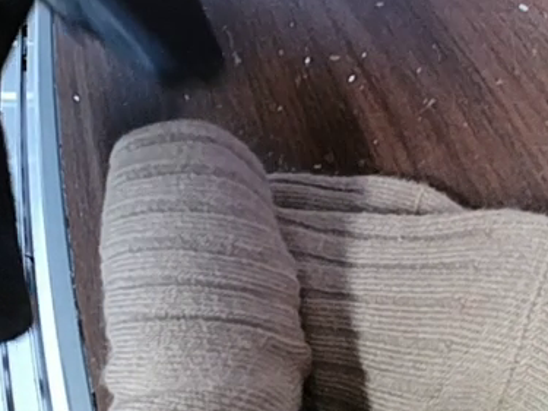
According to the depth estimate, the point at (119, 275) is 8cm from the camera.
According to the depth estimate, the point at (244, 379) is 7cm from the camera.
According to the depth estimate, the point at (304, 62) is 12cm from the camera.
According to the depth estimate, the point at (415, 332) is 8cm from the camera.
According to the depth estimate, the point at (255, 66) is 13cm from the camera.
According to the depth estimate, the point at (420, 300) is 9cm from the camera.
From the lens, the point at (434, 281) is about 9cm away.
